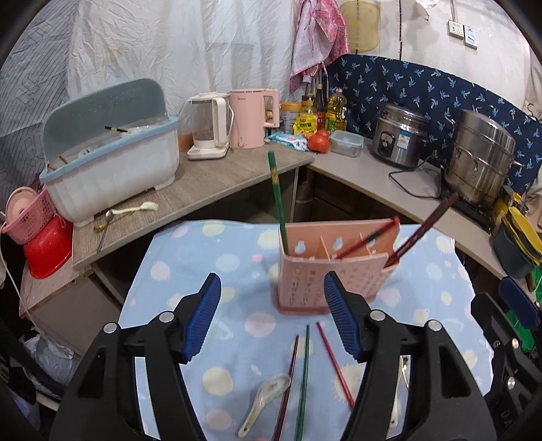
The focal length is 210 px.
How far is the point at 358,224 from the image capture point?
283mm

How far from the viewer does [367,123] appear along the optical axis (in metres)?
1.07

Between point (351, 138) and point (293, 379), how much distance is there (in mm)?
903

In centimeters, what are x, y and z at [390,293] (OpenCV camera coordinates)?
(23.1, 14.1, 34.0)

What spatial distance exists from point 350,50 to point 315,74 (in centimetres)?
30.6

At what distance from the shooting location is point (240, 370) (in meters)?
0.25

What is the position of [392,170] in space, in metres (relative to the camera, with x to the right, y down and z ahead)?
(0.508, -0.207, 0.754)

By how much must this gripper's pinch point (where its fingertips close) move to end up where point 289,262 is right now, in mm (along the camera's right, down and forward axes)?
(21, 13, 104)

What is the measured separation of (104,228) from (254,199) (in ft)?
2.48

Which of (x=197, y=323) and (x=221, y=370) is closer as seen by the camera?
(x=197, y=323)

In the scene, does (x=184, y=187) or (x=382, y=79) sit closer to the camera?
(x=184, y=187)

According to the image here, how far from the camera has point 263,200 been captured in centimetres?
101.2

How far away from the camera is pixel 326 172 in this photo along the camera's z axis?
702 mm

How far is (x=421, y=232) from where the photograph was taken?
24.9cm

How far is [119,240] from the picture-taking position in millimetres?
364

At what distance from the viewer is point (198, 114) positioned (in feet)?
2.39

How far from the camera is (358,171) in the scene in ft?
2.35

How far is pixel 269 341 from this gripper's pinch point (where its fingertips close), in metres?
0.22

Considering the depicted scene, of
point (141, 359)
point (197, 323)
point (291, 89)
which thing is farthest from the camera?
point (291, 89)

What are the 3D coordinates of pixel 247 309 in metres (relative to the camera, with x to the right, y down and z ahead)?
(-0.040, 0.149, 0.328)

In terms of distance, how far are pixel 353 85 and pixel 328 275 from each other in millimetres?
1282

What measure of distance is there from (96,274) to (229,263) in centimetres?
38.1

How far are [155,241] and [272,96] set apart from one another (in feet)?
2.06

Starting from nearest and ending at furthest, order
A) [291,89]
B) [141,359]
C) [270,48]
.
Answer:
1. [141,359]
2. [270,48]
3. [291,89]

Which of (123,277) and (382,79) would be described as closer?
(123,277)

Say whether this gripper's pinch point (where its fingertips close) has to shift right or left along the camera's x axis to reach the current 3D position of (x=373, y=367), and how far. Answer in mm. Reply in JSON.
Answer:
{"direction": "right", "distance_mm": 32}

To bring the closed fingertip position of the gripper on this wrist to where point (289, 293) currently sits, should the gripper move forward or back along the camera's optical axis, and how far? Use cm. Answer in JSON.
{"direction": "forward", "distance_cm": 15.6}
